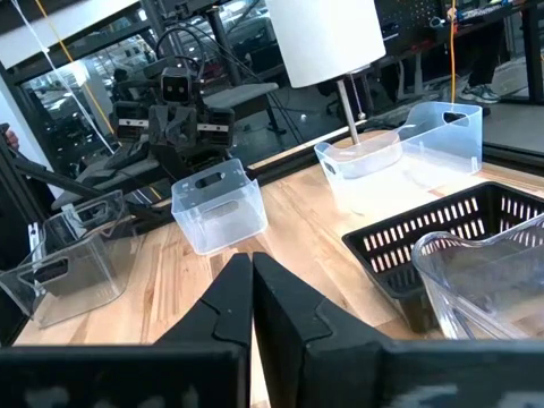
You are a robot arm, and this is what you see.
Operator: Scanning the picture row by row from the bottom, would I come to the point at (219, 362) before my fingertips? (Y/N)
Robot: Y.
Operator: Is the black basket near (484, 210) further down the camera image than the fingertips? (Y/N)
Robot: N.
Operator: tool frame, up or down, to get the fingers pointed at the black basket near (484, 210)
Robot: Down.
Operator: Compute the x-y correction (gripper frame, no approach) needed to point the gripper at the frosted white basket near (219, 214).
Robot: Left 0.012 metres; down 0.154 metres.
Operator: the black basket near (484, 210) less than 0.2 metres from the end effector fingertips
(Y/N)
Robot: N.
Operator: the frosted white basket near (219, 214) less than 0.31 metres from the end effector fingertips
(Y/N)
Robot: N.
